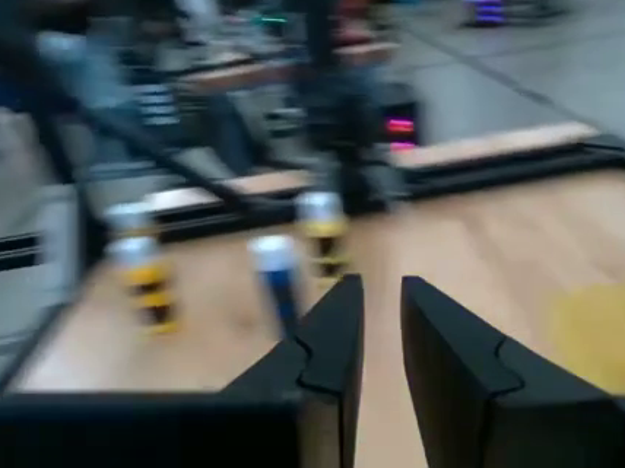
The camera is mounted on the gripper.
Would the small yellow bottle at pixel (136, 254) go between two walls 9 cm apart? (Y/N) Y
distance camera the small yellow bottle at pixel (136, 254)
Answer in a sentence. The photo places the small yellow bottle at pixel (136, 254) at a depth of 43.9 cm.
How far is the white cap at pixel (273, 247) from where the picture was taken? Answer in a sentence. The white cap at pixel (273, 247) is at a depth of 40.2 cm.
